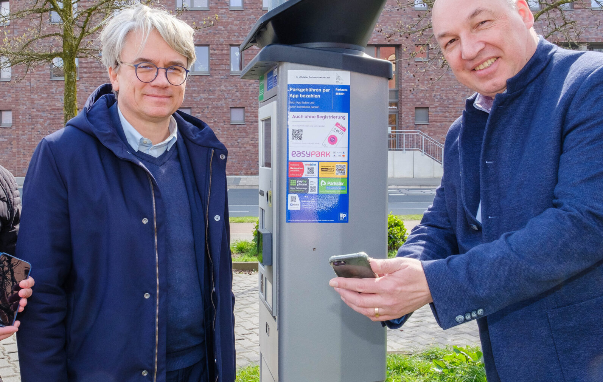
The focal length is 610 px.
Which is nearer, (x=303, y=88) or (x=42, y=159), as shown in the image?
(x=42, y=159)

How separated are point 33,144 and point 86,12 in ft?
70.5

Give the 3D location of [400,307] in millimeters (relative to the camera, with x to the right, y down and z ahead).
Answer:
(273, 327, 1735)

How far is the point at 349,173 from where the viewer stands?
8.08ft

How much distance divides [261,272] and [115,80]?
43.5 inches

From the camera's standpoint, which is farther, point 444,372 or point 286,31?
point 444,372

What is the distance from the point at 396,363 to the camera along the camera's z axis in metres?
4.86

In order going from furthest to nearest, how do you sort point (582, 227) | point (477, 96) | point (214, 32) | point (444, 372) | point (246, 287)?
1. point (214, 32)
2. point (246, 287)
3. point (444, 372)
4. point (477, 96)
5. point (582, 227)

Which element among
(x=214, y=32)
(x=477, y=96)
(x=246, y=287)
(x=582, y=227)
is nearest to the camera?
(x=582, y=227)

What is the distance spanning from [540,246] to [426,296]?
0.32 m

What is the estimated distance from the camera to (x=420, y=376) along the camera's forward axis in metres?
4.63

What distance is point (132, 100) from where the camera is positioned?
6.49ft

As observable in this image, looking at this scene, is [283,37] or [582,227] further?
[283,37]

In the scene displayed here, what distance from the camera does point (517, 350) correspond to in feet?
5.94

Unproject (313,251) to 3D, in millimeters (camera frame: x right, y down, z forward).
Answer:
(42, 242, 2433)

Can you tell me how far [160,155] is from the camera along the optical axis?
2.08 m

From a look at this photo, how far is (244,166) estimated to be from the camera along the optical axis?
94.5 ft

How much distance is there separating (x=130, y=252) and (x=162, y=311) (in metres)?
0.21

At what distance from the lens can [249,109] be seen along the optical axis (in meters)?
29.2

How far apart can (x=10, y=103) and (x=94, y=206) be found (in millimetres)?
29236

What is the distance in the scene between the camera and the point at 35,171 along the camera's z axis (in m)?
1.81

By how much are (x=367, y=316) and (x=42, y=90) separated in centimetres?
2887

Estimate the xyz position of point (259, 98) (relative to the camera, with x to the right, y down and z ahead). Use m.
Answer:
(-0.20, -0.43, 2.79)
